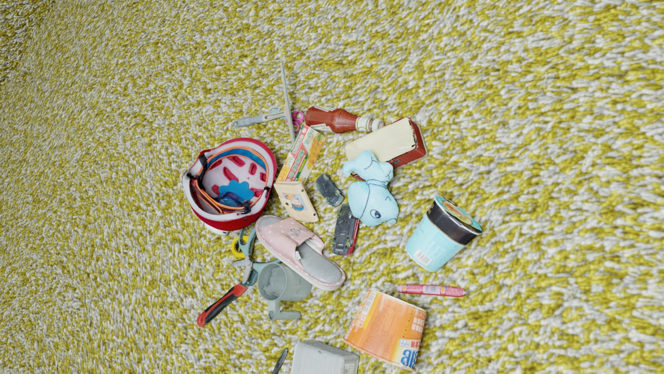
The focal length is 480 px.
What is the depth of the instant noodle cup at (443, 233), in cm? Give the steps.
Edge pixels: (462, 209), (419, 265)
Physical span across the line of sight: about 13.7 cm
Span in the image = sqrt((462 - 419)^2 + (265 - 209)^2) = 71 px
Distance from the camera = focal length * physical span / span in the image = 480 * 13.7 / 71 = 92.6 cm
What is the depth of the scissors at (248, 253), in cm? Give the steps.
Edge pixels: (241, 229), (268, 263)
Physical span across the line of sight: about 10.9 cm
Span in the image = sqrt((268 - 241)^2 + (263 - 229)^2) = 43 px
Distance from the camera = focal length * physical span / span in the image = 480 * 10.9 / 43 = 121.7 cm
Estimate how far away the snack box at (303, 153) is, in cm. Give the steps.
Edge pixels: (304, 124), (277, 182)
Physical span across the line of sight: about 15.7 cm
Span in the image = sqrt((304 - 277)^2 + (182 - 124)^2) = 64 px
Distance from the camera = focal length * physical span / span in the image = 480 * 15.7 / 64 = 117.8 cm
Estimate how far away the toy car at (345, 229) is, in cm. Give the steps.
Edge pixels: (348, 204), (338, 255)
Physical span across the line of sight: about 11.6 cm
Span in the image = sqrt((348 - 338)^2 + (255 - 204)^2) = 52 px
Distance from the camera = focal length * physical span / span in the image = 480 * 11.6 / 52 = 107.1 cm
